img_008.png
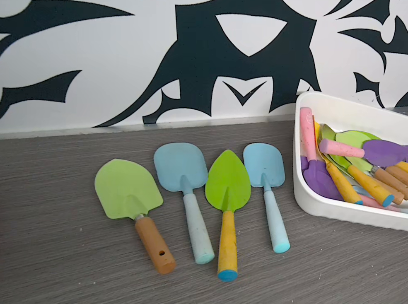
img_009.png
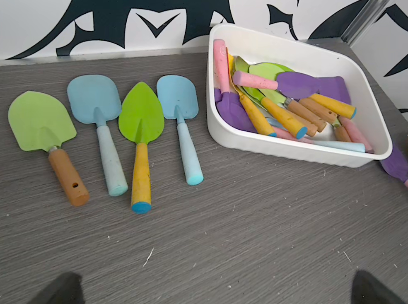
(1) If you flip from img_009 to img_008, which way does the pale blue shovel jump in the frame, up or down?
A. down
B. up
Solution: A
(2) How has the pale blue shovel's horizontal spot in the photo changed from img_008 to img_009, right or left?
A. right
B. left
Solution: B
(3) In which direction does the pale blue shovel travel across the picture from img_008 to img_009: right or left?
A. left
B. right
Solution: A
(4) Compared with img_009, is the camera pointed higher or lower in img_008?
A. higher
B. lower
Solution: A
